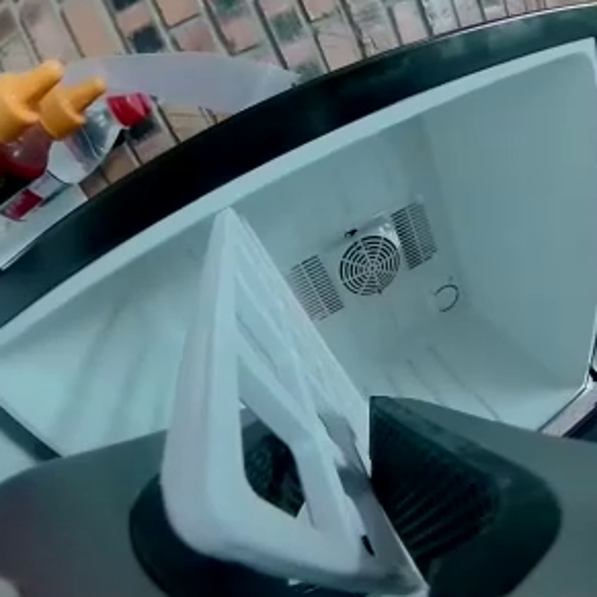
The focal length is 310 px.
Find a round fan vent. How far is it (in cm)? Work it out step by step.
Pixel: (372, 261)
Opposite edges: (346, 288), (392, 242)
Size in pixels = sqrt((392 - 346)^2 + (288 - 242)^2) = 65 px
Physical size ≈ 8.3 cm
Distance from the camera = focal length * physical size / size in pixels = 310 * 8.3 / 65 = 39.6 cm
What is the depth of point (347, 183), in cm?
34.2
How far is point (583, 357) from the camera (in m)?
0.278
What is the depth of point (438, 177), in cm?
37.0
